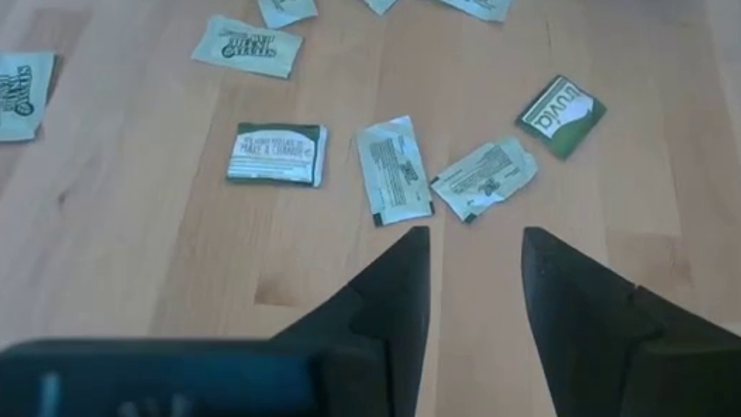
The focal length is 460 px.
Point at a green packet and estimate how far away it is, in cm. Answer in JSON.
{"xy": [564, 113], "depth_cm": 29.3}
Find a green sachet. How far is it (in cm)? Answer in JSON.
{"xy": [16, 86], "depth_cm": 26.5}
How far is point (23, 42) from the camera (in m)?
0.28
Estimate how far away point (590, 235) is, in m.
0.26
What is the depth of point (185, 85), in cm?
27.7
